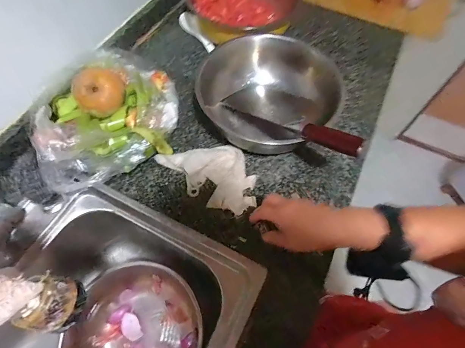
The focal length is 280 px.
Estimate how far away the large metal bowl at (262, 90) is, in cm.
53.7
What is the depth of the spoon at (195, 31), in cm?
66.9
